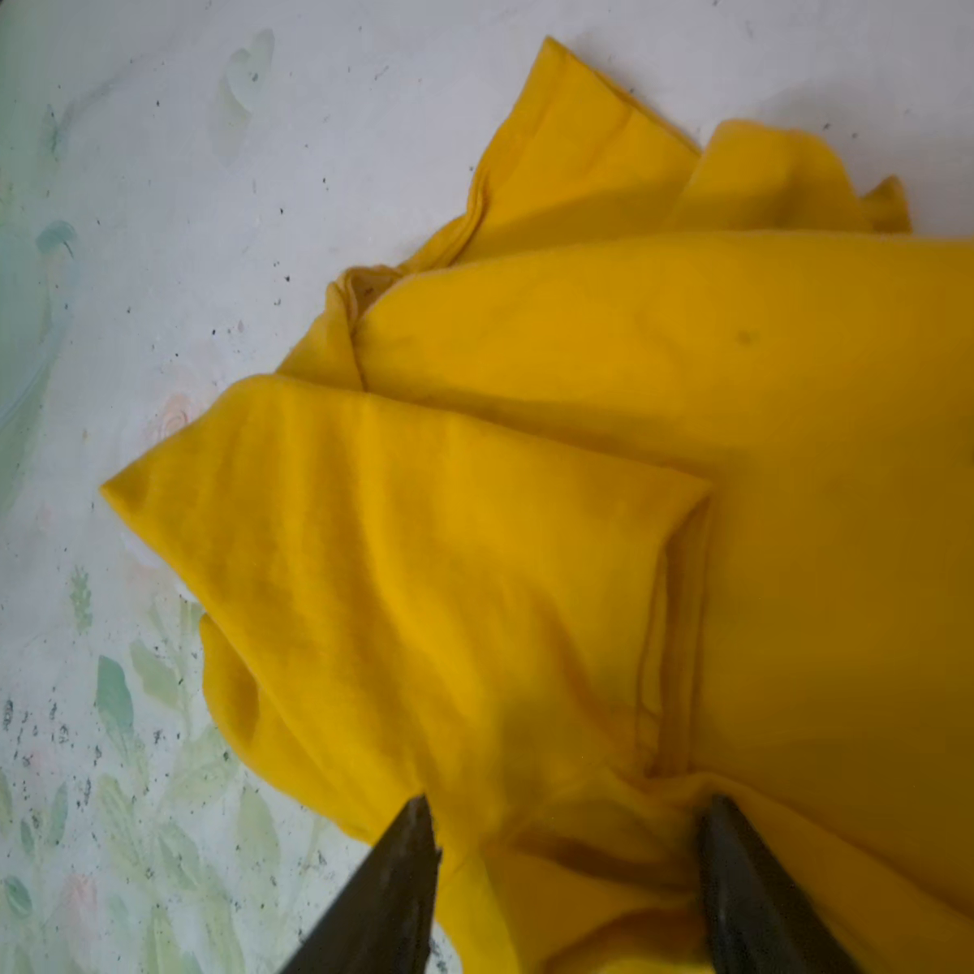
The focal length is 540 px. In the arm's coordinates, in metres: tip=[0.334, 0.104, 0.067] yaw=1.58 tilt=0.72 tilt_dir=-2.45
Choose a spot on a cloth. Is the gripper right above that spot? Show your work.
Cloth: at (708, 489)
Going straight down, the gripper lands at: (566, 822)
Error right in the picture ≈ 0.025 m
Error up in the picture ≈ 0.055 m
Picture right, in the arm's axes = (cos(yaw), sin(yaw)) = (cos(1.58), sin(1.58)) = (-0.009, 1.000)
Picture up, in the arm's axes = (-sin(yaw), cos(yaw)) = (-1.000, -0.009)
Move = error right * picture right + error up * picture up = 0.025 * (-0.009, 1.000) + 0.055 * (-1.000, -0.009) = (-0.055, 0.025) m
Goal = tip + move = (0.334, 0.104) + (-0.055, 0.025) = (0.279, 0.129) m
Distance to move = sqrt((-0.055)^2 + 0.025^2) = 0.060 m
Lined up (within 0.02 m)? 0.060 >= 0.02, so no
